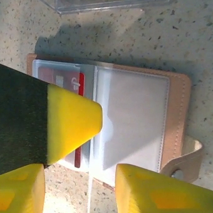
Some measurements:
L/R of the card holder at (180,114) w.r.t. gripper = Right
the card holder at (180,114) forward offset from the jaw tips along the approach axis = 0.066 meters
